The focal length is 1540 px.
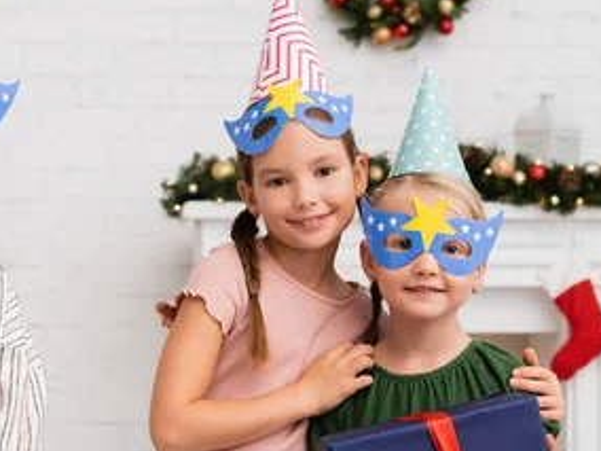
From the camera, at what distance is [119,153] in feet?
13.5

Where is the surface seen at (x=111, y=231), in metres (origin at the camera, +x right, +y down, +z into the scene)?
(-0.51, 0.02, 4.11)

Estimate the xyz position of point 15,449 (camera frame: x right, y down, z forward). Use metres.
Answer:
(-0.34, 0.26, 1.81)

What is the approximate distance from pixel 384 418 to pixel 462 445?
16cm

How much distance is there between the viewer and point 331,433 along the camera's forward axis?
1.82m

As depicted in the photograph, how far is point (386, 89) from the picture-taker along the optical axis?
4.21 m

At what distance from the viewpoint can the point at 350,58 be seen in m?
4.21

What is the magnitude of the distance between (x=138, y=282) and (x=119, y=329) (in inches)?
5.3

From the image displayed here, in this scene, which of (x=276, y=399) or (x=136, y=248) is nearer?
(x=276, y=399)

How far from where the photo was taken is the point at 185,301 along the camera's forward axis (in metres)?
1.85

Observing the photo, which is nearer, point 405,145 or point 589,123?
point 405,145

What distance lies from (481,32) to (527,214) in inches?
27.2

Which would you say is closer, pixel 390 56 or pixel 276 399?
pixel 276 399

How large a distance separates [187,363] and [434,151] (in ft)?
1.32

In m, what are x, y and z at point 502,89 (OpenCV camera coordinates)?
(0.56, -0.37, 4.26)

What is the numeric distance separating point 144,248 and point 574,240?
1.13 m

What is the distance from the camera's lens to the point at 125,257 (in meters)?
4.10

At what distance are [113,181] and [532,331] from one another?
1.17 metres

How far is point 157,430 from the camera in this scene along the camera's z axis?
1.79 meters

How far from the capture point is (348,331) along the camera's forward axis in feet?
6.27

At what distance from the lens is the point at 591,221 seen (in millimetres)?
3818
